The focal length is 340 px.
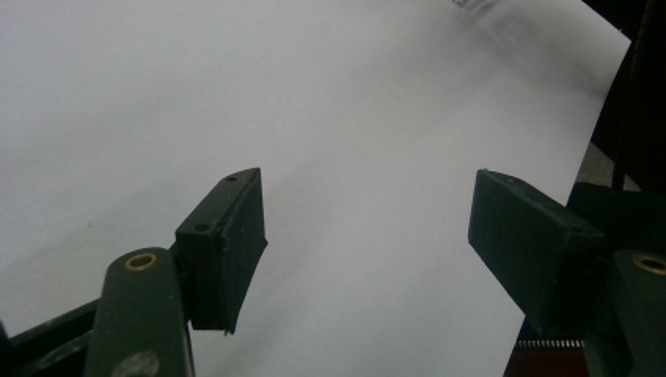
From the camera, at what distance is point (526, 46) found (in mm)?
343

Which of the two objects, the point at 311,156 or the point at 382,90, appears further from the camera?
the point at 382,90

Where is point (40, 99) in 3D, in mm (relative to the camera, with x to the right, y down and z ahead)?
(-135, -41, 156)

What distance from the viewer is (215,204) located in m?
0.08

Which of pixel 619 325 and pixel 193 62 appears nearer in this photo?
pixel 619 325

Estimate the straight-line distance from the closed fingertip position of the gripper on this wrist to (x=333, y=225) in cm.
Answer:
7.0

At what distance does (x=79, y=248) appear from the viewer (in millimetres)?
135

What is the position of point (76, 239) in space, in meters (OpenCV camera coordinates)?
(-0.103, 0.020, 0.136)

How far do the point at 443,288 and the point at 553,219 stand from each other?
0.12 meters

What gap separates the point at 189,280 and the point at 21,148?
0.431 feet

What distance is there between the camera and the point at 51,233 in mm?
134

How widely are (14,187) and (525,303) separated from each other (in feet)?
0.61

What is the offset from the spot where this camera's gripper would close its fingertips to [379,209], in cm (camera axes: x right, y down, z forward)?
(1.6, 1.0, 8.2)

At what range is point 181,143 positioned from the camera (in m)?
0.17

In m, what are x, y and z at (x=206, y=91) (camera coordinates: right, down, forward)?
(-0.070, -0.054, 0.189)

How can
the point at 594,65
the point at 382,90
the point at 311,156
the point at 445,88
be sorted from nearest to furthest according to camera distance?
the point at 311,156, the point at 382,90, the point at 445,88, the point at 594,65

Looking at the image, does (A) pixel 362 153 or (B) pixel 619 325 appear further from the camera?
(A) pixel 362 153

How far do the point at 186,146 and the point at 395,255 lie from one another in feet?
0.40

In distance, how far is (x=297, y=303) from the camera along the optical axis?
155 mm

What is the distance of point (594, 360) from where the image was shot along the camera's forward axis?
6.8 centimetres

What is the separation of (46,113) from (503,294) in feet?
0.83

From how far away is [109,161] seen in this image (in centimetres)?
15.4

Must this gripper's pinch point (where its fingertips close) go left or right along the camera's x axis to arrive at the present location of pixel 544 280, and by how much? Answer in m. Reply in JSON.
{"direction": "right", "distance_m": 0.038}

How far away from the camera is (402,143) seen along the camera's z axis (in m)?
0.22

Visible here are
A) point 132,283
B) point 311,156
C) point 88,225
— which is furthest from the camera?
point 311,156

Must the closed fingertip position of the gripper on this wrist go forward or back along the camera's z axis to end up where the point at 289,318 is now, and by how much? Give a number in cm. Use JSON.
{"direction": "forward", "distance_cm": 3.9}

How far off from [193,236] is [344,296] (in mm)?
108
